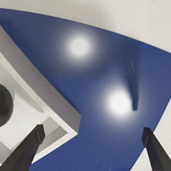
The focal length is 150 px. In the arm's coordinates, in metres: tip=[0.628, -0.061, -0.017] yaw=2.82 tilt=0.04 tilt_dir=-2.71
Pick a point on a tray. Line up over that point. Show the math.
Tray: at (26, 112)
Spot straight below the gripper: (93, 117)
Gap right in the image ~ -0.091 m
Gap up in the image ~ 0.004 m
Image right, in the arm's axes = (cos(yaw), sin(yaw)) = (cos(2.82), sin(2.82)) = (-0.949, 0.316)
Image up, in the arm's axes = (-sin(yaw), cos(yaw)) = (-0.316, -0.949)
Move = gap right * image right + gap up * image up = -0.091 * (-0.949, 0.316) + 0.004 * (-0.316, -0.949) = (0.085, -0.033) m
New position = tip + move = (0.628, -0.061) + (0.085, -0.033) = (0.713, -0.094) m
Length of the move = sqrt(0.085**2 + (-0.033)**2) = 0.091 m
Lined up before moving (within 0.02 m)? 0.091 >= 0.02, so no
